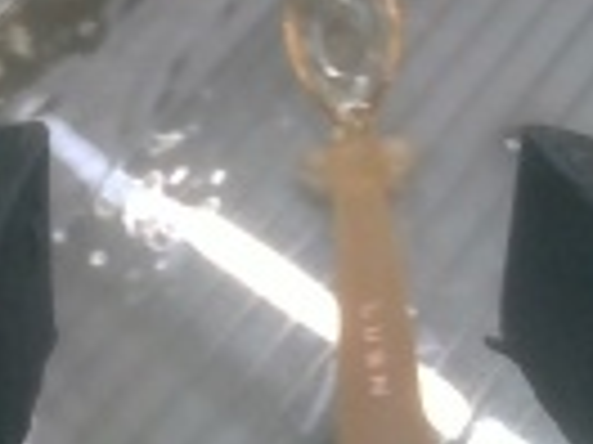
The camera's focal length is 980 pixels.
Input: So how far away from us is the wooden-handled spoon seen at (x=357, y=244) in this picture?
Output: Estimated at 22.2 cm.
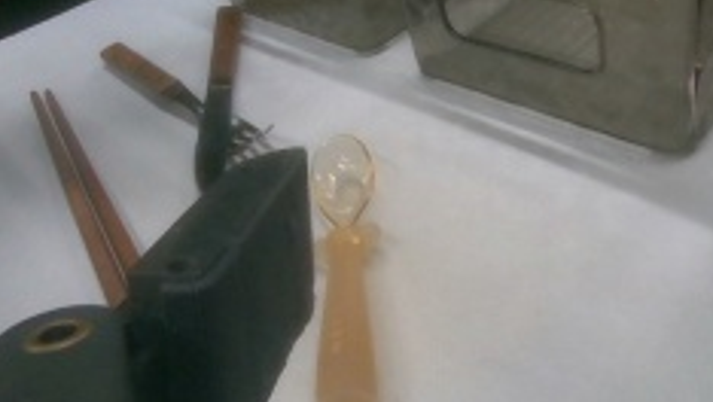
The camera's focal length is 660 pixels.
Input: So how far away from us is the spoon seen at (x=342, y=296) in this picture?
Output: Estimated at 23.3 cm.
